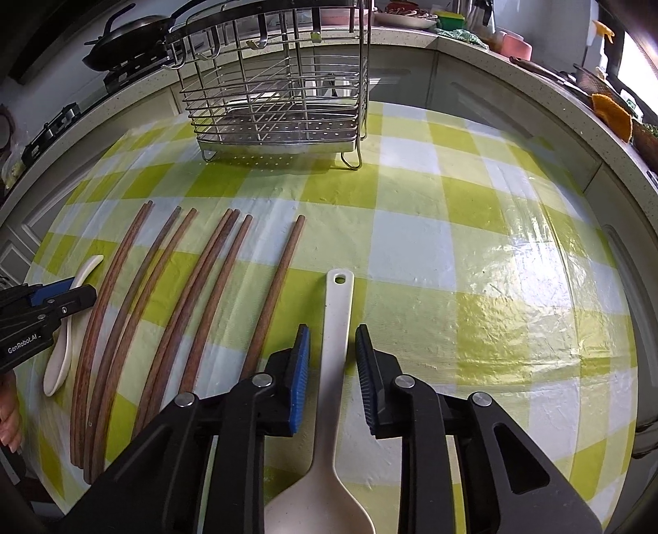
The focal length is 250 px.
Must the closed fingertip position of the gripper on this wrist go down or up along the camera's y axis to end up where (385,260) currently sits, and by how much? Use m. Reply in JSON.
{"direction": "up", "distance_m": 0.044}

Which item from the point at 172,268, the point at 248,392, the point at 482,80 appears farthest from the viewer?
the point at 482,80

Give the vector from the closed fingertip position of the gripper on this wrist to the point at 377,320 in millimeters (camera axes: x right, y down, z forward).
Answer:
(25, -10, 8)

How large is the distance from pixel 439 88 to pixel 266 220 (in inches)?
23.06

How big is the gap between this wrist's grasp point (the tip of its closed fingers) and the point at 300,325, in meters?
0.020

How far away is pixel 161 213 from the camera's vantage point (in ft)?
0.625

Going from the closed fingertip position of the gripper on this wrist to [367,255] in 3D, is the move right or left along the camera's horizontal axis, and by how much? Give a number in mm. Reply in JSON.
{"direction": "right", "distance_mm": 22}

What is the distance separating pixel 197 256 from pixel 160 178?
14.4 centimetres

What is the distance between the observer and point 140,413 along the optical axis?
103 mm

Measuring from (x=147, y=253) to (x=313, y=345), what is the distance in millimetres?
152

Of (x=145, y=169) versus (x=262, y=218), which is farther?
(x=145, y=169)

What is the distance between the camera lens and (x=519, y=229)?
168mm

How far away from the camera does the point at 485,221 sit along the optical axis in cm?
17.3

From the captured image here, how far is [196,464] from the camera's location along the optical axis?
50 mm

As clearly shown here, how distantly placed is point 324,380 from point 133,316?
0.139m

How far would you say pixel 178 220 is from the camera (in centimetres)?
18.3

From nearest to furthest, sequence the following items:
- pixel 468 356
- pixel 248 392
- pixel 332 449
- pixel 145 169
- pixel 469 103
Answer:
pixel 248 392, pixel 332 449, pixel 468 356, pixel 145 169, pixel 469 103

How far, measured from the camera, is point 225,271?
15.2 cm

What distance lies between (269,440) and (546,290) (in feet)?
0.688

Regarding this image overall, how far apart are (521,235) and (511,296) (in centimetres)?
6.4

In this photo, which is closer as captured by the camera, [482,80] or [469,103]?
[482,80]

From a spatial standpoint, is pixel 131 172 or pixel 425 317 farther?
pixel 131 172

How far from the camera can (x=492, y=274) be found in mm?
149

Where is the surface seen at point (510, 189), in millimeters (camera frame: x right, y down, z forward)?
(177, -81, 195)

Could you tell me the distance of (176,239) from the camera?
0.170 metres

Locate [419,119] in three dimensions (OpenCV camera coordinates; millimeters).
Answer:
(110, -189, 260)

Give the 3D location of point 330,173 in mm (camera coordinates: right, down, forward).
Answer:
(-1, -83, 202)
